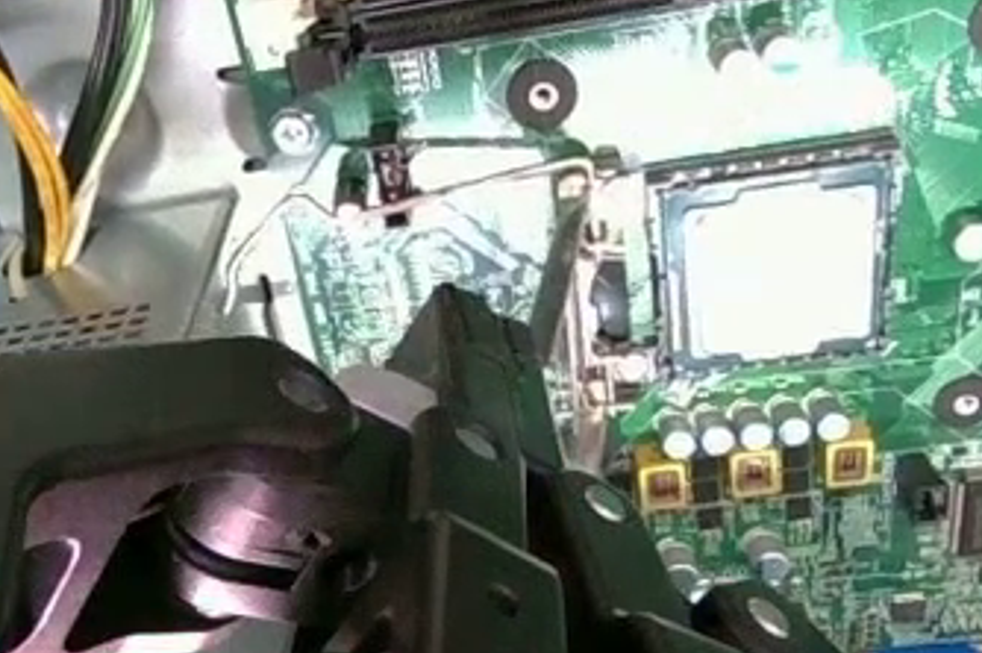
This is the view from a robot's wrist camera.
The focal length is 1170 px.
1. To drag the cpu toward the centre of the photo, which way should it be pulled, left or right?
Left
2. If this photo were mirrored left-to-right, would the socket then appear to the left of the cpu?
No
